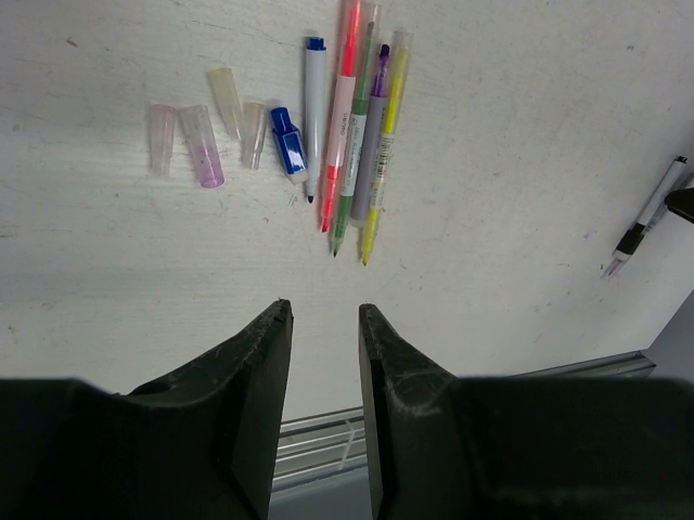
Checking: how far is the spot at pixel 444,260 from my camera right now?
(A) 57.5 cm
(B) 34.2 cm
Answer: (B)
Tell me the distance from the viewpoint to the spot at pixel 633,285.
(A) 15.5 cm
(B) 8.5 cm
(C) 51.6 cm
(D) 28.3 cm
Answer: (C)
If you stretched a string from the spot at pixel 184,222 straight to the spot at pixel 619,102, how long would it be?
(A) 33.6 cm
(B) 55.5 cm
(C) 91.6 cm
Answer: (A)
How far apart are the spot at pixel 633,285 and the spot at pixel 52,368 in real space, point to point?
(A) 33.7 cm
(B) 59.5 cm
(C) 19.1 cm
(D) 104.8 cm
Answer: (B)
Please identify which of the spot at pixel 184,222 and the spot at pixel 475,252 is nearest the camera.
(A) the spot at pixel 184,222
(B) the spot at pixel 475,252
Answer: (A)
